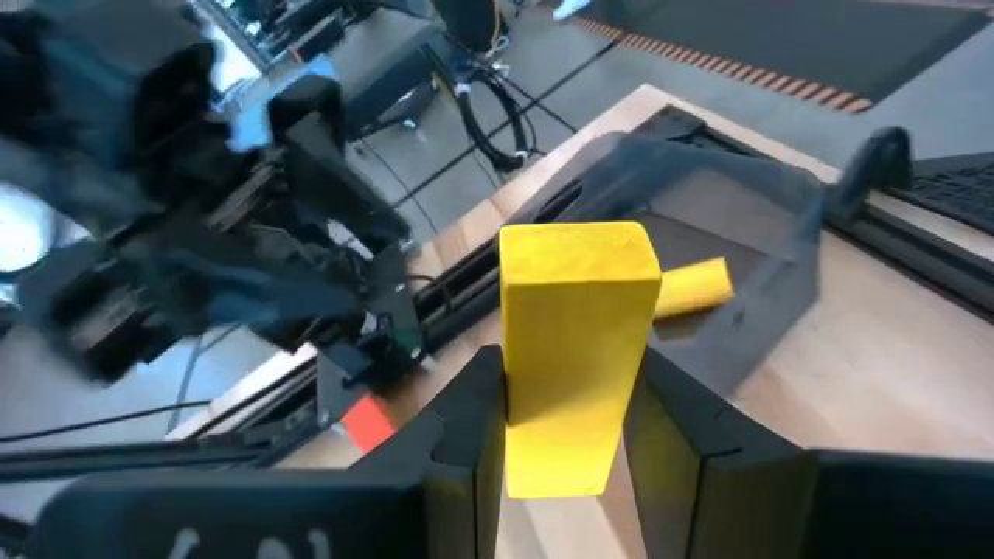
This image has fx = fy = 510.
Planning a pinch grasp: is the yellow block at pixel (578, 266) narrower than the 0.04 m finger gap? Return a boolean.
true
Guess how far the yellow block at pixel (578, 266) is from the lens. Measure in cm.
8.0 cm
